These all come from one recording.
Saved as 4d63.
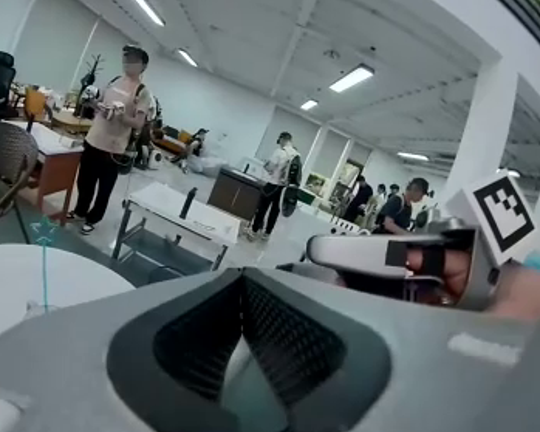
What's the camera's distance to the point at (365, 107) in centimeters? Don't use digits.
Four hundred twenty-three centimetres.

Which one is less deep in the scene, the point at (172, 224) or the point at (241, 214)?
The point at (172, 224).

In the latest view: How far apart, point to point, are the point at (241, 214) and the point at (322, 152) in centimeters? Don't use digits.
Two hundred thirty centimetres.

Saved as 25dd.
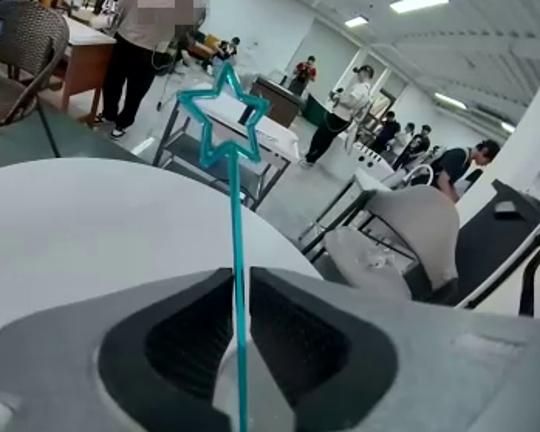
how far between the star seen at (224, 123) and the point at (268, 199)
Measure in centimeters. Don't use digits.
One hundred thirty centimetres.

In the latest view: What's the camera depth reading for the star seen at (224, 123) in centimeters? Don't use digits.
One hundred seven centimetres.

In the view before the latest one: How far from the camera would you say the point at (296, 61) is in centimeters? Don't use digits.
Three hundred forty-five centimetres.

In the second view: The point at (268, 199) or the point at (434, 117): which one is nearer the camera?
The point at (268, 199).

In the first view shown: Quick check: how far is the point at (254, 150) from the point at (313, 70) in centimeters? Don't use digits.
Two hundred eight centimetres.

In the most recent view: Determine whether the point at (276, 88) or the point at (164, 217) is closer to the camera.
The point at (164, 217).

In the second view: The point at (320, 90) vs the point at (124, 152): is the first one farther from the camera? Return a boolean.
True

